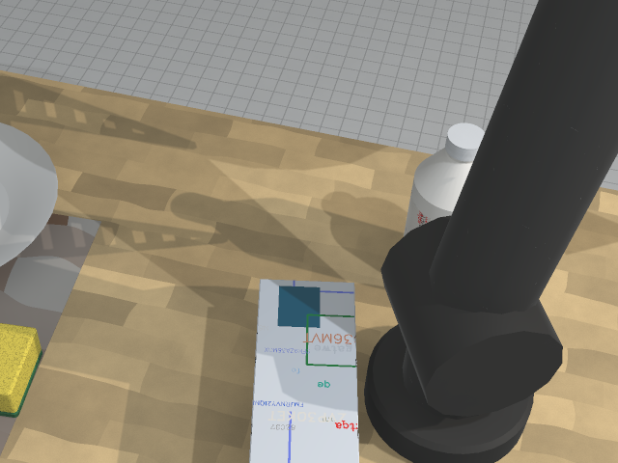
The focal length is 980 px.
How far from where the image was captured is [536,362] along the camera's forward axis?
668 mm

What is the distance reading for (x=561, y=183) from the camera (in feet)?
1.838

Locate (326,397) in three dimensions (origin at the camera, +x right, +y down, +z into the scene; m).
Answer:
(0.013, 0.119, 0.700)

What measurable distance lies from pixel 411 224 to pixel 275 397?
20.2 centimetres

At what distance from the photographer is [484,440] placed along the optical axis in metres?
0.725

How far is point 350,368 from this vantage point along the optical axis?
0.717m

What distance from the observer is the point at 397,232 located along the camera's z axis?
90.8 cm

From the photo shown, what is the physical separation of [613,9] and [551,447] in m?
0.397

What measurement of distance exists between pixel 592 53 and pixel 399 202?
44.3 centimetres

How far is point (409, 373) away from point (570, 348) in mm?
171

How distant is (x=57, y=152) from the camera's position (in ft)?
3.146

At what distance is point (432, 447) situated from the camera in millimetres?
722

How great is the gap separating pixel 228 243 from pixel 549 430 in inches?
12.65

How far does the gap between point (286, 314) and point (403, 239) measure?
11.1cm

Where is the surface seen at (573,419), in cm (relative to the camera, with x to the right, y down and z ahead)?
(20.9, 14.9, 78.2)

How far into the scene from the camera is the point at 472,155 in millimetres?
754

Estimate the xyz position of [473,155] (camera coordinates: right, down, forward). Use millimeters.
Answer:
(126, -58, 754)

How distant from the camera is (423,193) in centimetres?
78.1
